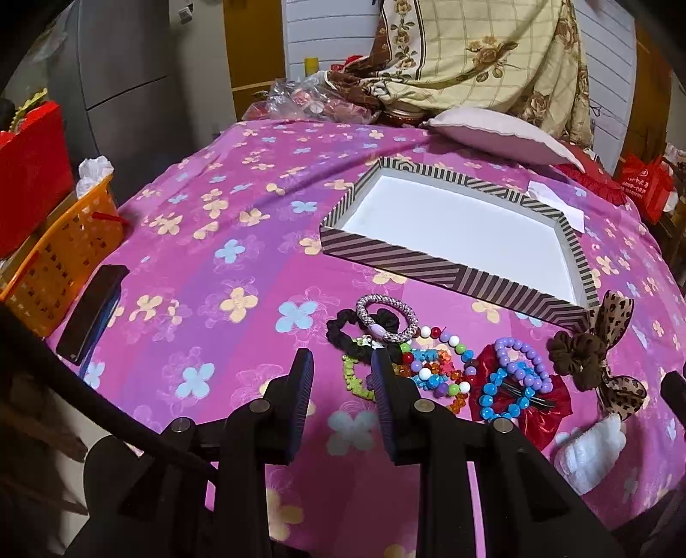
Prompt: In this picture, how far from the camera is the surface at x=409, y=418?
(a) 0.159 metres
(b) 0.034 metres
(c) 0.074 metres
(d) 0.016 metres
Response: (c)

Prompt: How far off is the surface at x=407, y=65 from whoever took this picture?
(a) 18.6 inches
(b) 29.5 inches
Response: (b)

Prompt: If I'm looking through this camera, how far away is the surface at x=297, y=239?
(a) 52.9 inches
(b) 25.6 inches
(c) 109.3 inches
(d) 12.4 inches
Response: (d)

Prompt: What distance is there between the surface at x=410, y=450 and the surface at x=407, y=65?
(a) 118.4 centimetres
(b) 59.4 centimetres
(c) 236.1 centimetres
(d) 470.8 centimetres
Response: (a)

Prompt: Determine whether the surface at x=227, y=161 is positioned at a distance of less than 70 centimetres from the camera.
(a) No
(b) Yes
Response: (b)

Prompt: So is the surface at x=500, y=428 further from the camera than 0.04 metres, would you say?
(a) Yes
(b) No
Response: (a)

